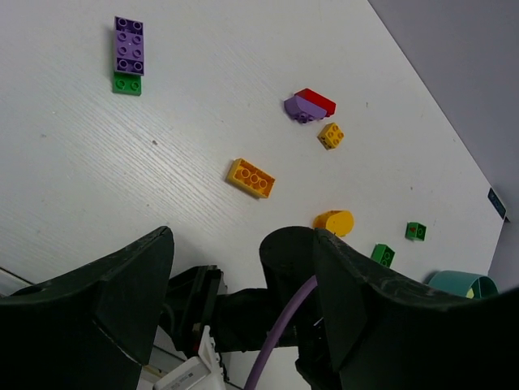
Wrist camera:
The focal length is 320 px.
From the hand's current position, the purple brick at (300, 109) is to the right.
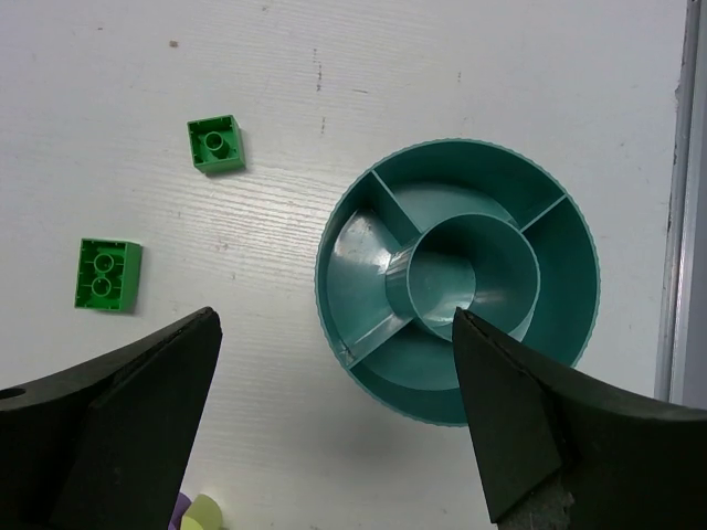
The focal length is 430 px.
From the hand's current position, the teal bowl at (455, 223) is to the right.
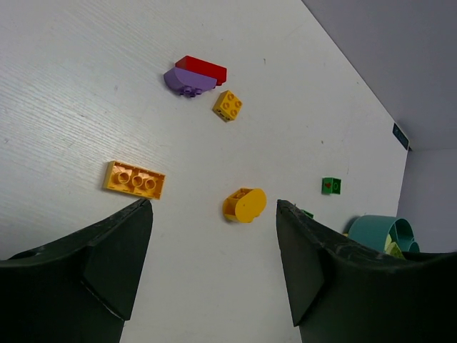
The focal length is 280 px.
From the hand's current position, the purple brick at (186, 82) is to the left.
